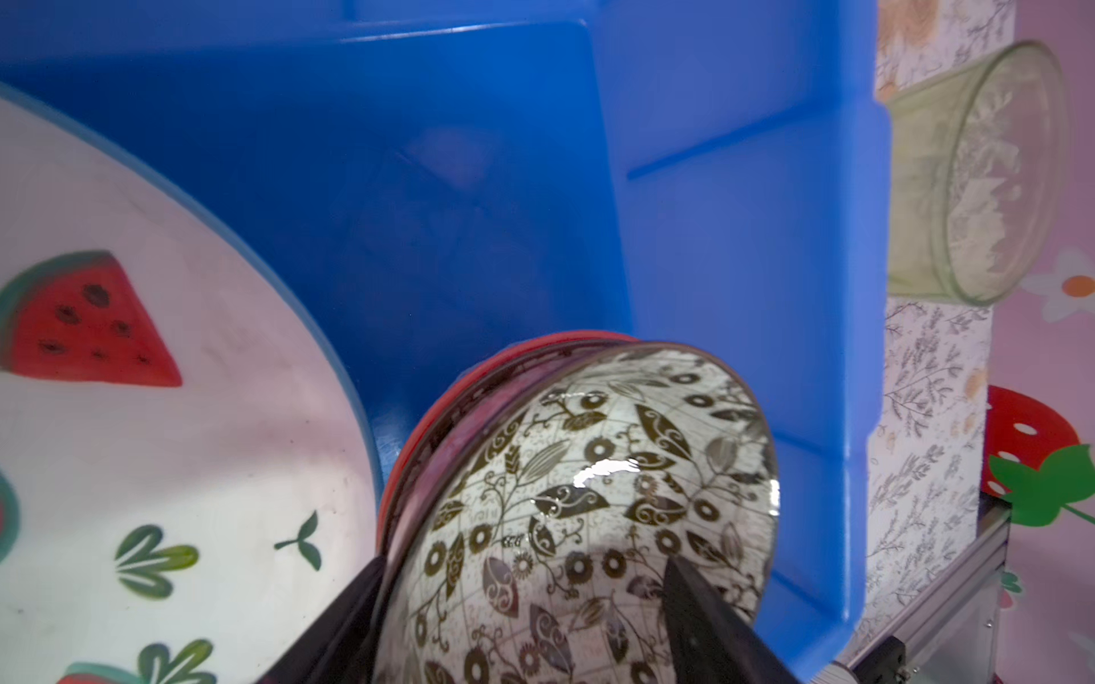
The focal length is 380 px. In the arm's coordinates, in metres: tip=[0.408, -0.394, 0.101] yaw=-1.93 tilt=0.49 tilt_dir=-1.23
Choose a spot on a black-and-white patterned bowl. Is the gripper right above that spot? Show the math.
Black-and-white patterned bowl: pixel (592, 474)
Where the gripper would land: (496, 522)
Error right in the picture: about 0.035 m
Error up in the picture: about 0.008 m
Picture right, in the arm's axes = (cos(yaw), sin(yaw)) = (cos(-1.93), sin(-1.93)) = (-0.352, -0.936)
Picture up, in the arm's axes = (-sin(yaw), cos(yaw)) = (0.936, -0.352)
Move = error right * picture right + error up * picture up = 0.035 * (-0.352, -0.936) + 0.008 * (0.936, -0.352) = (-0.005, -0.036) m
Target = tip + move = (0.408, -0.394) + (-0.005, -0.036) = (0.403, -0.430) m
Length of the move = sqrt((-0.005)^2 + (-0.036)^2) = 0.036 m
Lined up (within 0.02 m)? 0.036 >= 0.02, so no
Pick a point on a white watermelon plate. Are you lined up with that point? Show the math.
White watermelon plate: pixel (177, 444)
Where the gripper would land: (496, 522)
Error right in the picture: about -0.082 m
Error up in the picture: about 0.027 m
Picture right, in the arm's axes = (cos(yaw), sin(yaw)) = (cos(-1.93), sin(-1.93)) = (-0.352, -0.936)
Picture up, in the arm's axes = (-sin(yaw), cos(yaw)) = (0.936, -0.352)
Move = error right * picture right + error up * picture up = -0.082 * (-0.352, -0.936) + 0.027 * (0.936, -0.352) = (0.054, 0.067) m
Target = tip + move = (0.408, -0.394) + (0.054, 0.067) = (0.462, -0.327) m
Length of the move = sqrt(0.054^2 + 0.067^2) = 0.086 m
Lined up (within 0.02 m)? 0.086 >= 0.02, so no
